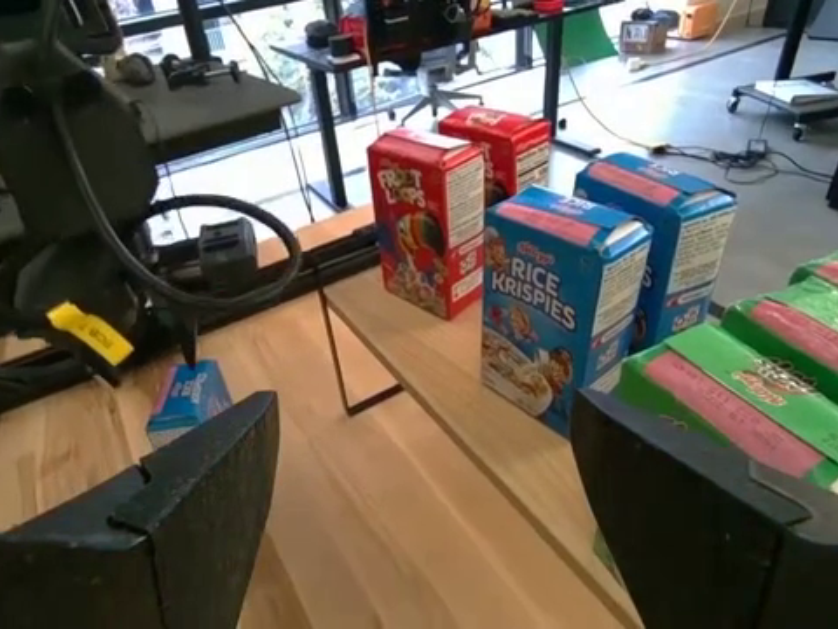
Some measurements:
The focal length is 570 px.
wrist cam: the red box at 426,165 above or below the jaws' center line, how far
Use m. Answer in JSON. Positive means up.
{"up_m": 0.018}
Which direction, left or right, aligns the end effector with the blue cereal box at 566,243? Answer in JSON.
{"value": "right"}
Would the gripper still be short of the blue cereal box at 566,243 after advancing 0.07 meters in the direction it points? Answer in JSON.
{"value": true}
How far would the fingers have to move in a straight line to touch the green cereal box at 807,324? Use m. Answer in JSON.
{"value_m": 0.163}
